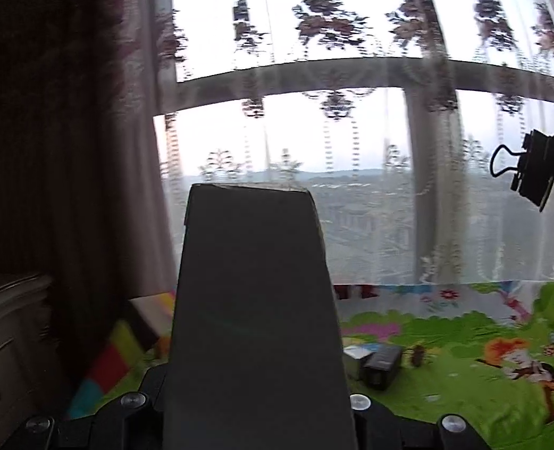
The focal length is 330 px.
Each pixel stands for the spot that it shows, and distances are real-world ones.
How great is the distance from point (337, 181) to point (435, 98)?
31.3 centimetres

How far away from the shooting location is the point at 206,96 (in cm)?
74.3

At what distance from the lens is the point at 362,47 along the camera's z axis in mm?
644

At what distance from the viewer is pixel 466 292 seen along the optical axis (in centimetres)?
68.1

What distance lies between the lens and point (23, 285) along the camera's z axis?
0.432 m

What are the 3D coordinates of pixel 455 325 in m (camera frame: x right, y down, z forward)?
(0.379, 0.199, 0.590)

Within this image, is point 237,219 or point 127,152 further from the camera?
point 127,152

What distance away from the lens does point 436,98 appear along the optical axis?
0.654m

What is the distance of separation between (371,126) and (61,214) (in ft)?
2.188

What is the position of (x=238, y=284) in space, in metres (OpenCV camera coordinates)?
(-0.009, 0.014, 0.074)

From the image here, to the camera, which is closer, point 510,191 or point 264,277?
point 264,277

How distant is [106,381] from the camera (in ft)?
1.237

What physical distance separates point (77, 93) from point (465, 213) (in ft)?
2.860

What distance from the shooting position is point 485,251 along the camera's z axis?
71.7 cm

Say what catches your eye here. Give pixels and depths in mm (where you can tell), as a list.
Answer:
- green cartoon sheet (488,396): 365 mm
- long grey carton (254,364): 61 mm
- clip (534,167)

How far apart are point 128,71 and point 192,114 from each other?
24.4 cm

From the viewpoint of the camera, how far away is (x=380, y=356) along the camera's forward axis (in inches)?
18.38

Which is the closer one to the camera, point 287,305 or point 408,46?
point 287,305
